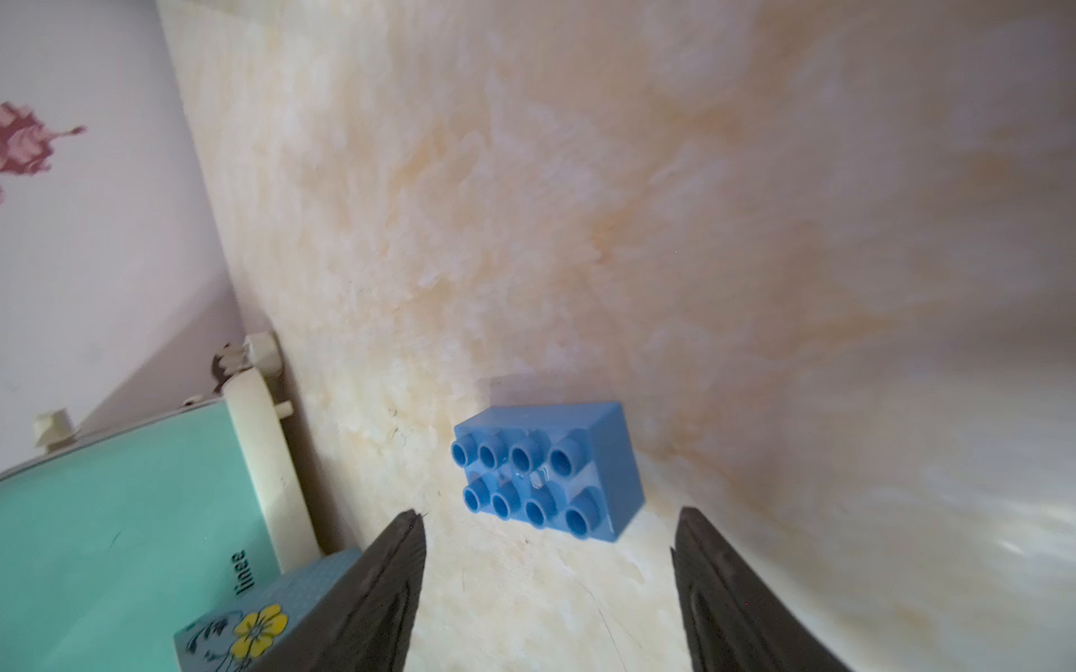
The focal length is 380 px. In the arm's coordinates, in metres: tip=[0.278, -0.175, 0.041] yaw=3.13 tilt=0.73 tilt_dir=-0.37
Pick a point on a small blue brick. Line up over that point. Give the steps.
Small blue brick: pixel (547, 460)
Spot straight below the gripper: (569, 509)
Gap right in the picture ≈ -0.007 m
Gap up in the picture ≈ 0.012 m
Picture right, in the arm's axes = (cos(yaw), sin(yaw)) = (cos(3.13), sin(3.13)) = (-1.000, 0.012)
Picture up, in the arm's axes = (-sin(yaw), cos(yaw)) = (-0.012, -1.000)
Move = gap right * picture right + gap up * picture up = -0.007 * (-1.000, 0.012) + 0.012 * (-0.012, -1.000) = (0.007, -0.012) m
Target = tip + move = (0.278, -0.175) + (0.007, -0.012) = (0.285, -0.187) m
Length of the move = sqrt(0.007^2 + (-0.012)^2) = 0.014 m
Already lined up (within 0.02 m)? 0.014 < 0.02, so yes
